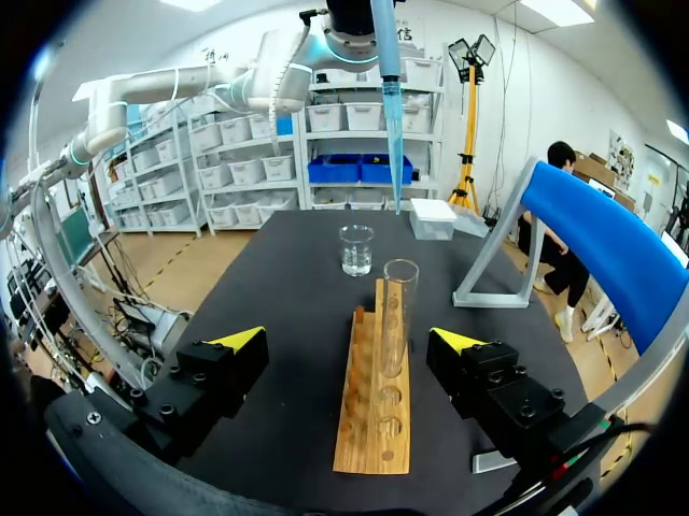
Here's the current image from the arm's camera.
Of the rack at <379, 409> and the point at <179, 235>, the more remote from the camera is the point at <179, 235>.
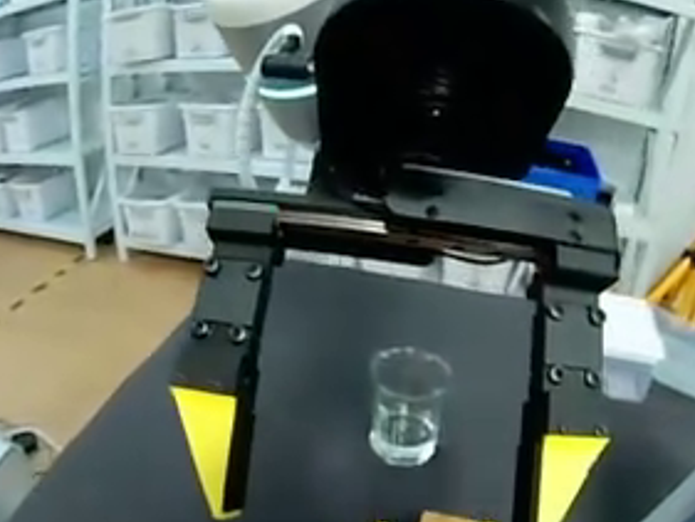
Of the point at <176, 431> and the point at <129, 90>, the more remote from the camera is the point at <129, 90>.
